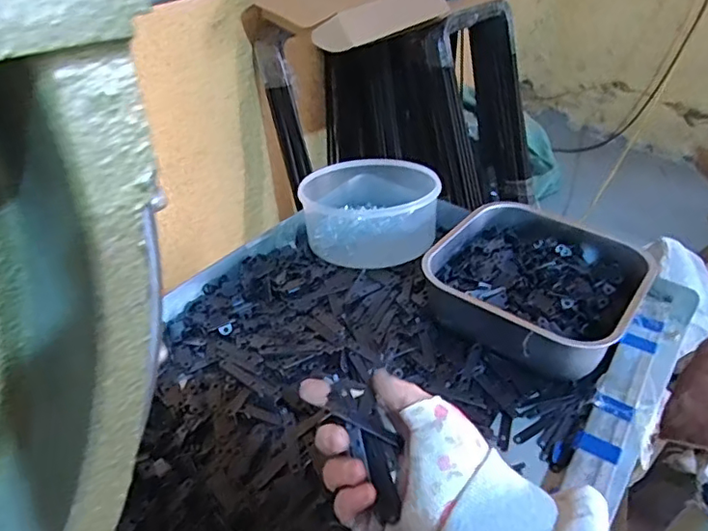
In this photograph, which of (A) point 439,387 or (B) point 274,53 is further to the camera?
(B) point 274,53

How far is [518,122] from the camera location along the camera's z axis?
170.3cm

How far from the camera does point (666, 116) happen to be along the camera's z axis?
238.7 centimetres

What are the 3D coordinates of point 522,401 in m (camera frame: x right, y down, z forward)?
(0.141, 0.113, 0.483)

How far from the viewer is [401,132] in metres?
1.597

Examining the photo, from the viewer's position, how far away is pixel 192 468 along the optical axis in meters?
0.418

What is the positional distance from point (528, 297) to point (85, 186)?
1.524 feet

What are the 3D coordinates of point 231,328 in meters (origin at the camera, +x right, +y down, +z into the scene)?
(-0.112, 0.057, 0.525)

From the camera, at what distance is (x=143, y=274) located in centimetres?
12.3

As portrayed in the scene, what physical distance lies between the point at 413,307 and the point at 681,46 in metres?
2.317

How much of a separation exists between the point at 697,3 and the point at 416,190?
6.974ft

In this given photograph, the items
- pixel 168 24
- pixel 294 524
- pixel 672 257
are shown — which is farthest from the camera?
pixel 672 257

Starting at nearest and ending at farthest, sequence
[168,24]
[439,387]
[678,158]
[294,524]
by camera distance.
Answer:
[294,524]
[439,387]
[168,24]
[678,158]

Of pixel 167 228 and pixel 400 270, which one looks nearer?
pixel 400 270

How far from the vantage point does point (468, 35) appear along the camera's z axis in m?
1.737

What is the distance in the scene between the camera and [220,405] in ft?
1.526

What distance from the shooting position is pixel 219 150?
1.460 meters

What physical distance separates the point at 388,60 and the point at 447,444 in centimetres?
135.7

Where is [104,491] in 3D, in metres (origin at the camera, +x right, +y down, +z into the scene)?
(-0.060, 0.054, 0.138)

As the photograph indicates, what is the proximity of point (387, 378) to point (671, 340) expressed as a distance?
0.325 meters

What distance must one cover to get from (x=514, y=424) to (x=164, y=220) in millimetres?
1109

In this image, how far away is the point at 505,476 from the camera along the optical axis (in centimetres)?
32.3

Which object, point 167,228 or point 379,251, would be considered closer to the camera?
point 379,251
